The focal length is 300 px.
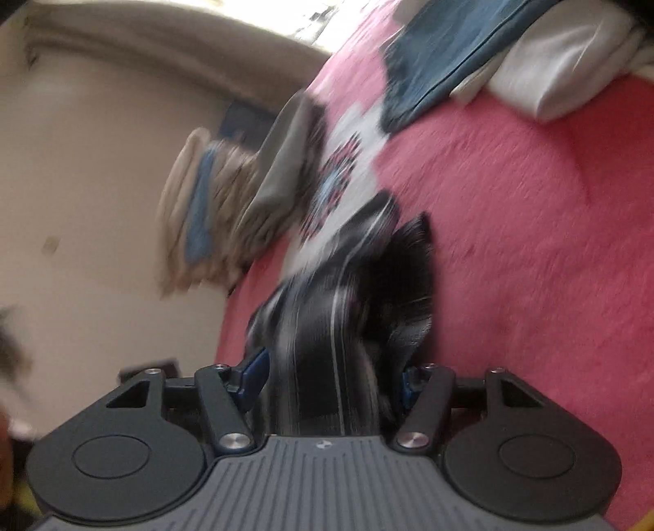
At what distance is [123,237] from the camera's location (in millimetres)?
1215

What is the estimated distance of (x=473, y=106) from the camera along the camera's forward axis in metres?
0.117

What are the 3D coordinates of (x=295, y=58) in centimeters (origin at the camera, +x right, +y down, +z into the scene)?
(-14.7, -109.6, 121.0)

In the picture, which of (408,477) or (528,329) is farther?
(528,329)

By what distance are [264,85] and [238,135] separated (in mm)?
325

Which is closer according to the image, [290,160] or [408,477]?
[408,477]

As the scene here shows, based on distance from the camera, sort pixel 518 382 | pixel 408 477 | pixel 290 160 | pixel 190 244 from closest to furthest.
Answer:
pixel 408 477
pixel 518 382
pixel 290 160
pixel 190 244

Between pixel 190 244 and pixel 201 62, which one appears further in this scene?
pixel 201 62

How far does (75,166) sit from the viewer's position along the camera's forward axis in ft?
3.569

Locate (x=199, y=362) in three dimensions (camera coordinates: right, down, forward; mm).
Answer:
(-570, 376, 1266)

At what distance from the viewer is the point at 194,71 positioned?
122.0cm

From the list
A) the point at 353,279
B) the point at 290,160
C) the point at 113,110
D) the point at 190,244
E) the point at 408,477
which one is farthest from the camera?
the point at 113,110

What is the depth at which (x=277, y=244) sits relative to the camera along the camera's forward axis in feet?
1.341

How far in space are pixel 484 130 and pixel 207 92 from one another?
69.26 inches

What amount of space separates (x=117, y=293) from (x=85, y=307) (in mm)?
181

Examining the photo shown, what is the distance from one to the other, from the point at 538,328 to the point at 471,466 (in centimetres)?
5.1

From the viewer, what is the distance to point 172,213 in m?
0.514

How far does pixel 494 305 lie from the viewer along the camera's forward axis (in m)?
0.090

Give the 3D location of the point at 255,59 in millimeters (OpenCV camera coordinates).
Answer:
(-351, -1109, 1212)

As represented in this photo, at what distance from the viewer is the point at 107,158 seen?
3.907 feet

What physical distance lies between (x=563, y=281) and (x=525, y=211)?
28 millimetres

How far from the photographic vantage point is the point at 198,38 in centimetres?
106.2

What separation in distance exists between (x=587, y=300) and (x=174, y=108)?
6.256 ft
